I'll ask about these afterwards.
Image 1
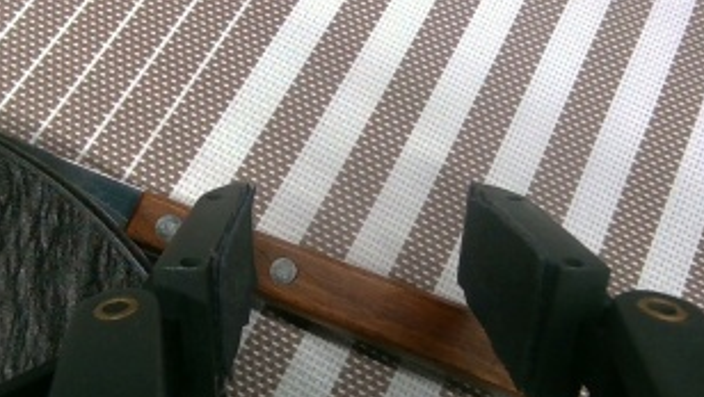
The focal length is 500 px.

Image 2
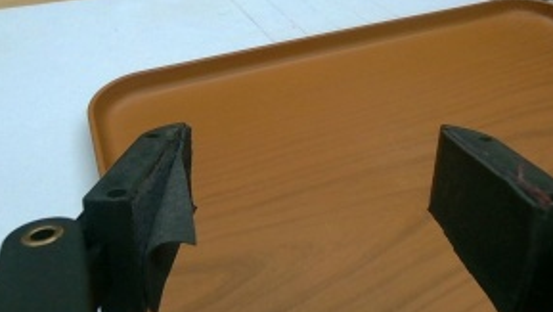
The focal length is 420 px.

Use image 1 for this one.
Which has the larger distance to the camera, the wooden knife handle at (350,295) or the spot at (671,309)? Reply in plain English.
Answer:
Given the wooden knife handle at (350,295) and the spot at (671,309), the farther one from the lens is the wooden knife handle at (350,295).
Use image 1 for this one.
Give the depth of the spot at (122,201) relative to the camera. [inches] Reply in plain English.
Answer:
Judging by eye, the spot at (122,201) is 4.2 inches from the camera.
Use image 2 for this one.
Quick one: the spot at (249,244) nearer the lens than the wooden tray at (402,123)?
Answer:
Yes
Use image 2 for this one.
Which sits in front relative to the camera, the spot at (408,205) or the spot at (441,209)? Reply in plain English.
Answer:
Comparing the spot at (408,205) and the spot at (441,209), the smaller distance from the camera belongs to the spot at (441,209).
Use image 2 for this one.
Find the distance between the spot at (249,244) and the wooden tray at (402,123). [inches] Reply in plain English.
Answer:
The actual distance between the spot at (249,244) and the wooden tray at (402,123) is close to 4.7 inches.
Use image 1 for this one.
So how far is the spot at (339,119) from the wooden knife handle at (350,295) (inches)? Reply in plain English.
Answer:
The segment joining the spot at (339,119) and the wooden knife handle at (350,295) has a length of 1.8 inches.
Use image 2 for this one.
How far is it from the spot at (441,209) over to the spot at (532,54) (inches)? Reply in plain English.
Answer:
The distance separating the spot at (441,209) and the spot at (532,54) is roughly 10.5 inches.
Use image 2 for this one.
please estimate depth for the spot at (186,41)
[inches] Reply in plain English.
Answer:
The distance from the camera to the spot at (186,41) is 12.5 inches.
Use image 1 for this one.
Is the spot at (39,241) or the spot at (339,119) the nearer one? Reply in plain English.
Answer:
In the comparison between the spot at (39,241) and the spot at (339,119), the closer to the camera is the spot at (39,241).
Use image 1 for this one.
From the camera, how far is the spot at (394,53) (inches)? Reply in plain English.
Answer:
The estimated depth of the spot at (394,53) from the camera is 5.3 inches.
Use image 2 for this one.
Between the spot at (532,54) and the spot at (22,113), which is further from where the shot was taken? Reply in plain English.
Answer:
Between the spot at (22,113) and the spot at (532,54), the greater distance from the camera belongs to the spot at (532,54).
